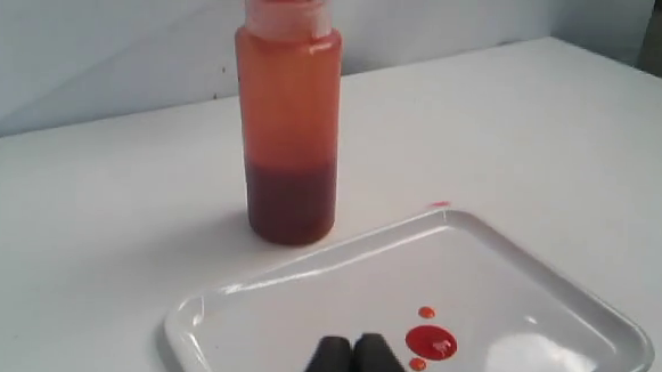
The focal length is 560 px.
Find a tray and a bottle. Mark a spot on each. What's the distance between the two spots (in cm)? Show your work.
Tray: pixel (185, 342), depth ≈ 33.6 cm
Bottle: pixel (289, 127), depth ≈ 36.6 cm
Offset across the image ≈ 14.8 cm
Depth offset = 36.6 − 33.6 = 3.0 cm
Straight-line distance = √(offset across the image² + depth offset²) = √(14.8² + 3.0²) = 15.1 cm
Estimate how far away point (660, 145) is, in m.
0.593
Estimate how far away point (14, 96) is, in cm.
51.7
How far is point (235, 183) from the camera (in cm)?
49.4
